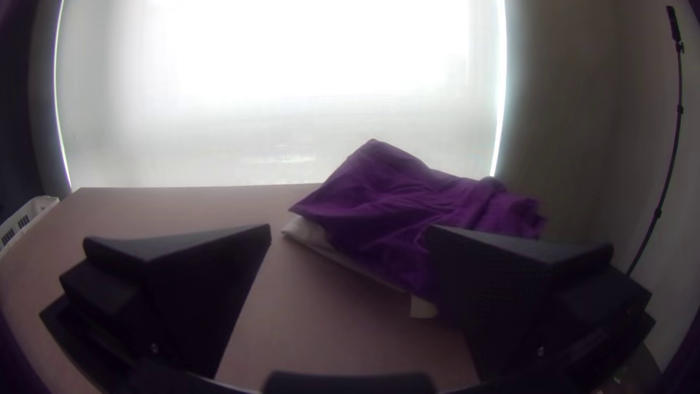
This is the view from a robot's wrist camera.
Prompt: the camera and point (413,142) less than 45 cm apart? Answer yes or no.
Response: no

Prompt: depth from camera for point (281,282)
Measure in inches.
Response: 11.5 in.

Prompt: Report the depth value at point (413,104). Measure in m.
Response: 0.680 m or so.

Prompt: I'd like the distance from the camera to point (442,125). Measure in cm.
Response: I'd say 70.7 cm.

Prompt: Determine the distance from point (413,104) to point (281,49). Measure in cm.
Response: Approximately 39.3 cm.

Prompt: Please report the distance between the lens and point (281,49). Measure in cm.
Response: I'd say 60.0 cm.

